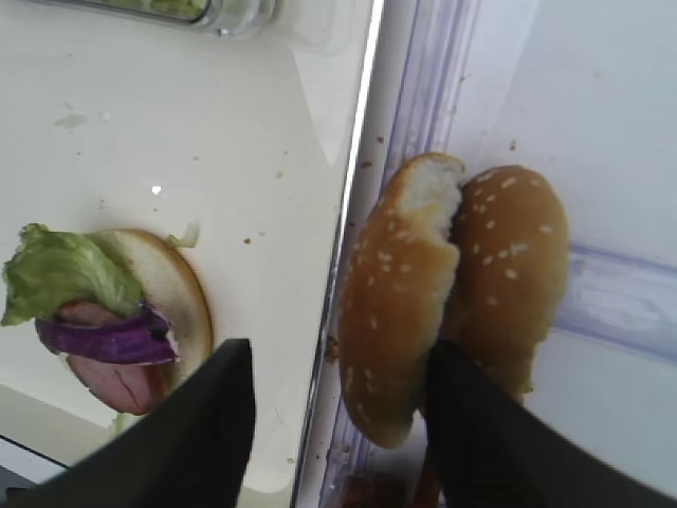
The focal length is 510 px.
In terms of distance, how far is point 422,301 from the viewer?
117 mm

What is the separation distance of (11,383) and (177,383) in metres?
0.14

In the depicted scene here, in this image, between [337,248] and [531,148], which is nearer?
[531,148]

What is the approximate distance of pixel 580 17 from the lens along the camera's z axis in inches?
6.65

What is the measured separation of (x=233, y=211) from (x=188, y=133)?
0.04 metres

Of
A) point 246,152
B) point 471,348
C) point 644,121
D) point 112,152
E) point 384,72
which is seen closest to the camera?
point 471,348

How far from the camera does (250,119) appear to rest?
21.4 centimetres

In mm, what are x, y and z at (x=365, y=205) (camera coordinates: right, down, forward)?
(10, -13, 209)

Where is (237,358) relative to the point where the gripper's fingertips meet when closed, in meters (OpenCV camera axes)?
(-0.021, -0.009, -0.014)

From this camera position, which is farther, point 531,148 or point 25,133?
point 25,133

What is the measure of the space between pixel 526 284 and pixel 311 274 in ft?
0.39

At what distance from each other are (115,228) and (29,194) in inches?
2.11

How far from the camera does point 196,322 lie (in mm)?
237

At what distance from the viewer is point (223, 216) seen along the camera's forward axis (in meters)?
0.23

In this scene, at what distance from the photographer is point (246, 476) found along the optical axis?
265 mm

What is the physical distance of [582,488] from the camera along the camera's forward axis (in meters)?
0.06

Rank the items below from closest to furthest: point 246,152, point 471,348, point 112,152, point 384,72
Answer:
point 471,348 < point 384,72 < point 246,152 < point 112,152

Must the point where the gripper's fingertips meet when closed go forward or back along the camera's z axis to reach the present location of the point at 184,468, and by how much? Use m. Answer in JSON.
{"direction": "back", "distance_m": 0.048}

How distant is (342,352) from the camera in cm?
14.0

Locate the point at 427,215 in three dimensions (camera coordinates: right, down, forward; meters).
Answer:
(0.021, -0.006, 0.126)

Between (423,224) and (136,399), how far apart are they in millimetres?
179

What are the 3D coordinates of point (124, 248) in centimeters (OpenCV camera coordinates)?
(-9.8, 0.5, 23.5)

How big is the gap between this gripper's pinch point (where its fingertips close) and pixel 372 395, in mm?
13

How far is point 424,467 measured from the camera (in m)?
0.20

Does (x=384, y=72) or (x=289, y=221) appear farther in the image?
(x=289, y=221)

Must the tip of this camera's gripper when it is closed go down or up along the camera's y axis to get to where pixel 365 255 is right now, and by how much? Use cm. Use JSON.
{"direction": "up", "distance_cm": 2.8}

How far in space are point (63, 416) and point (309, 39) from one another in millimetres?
249
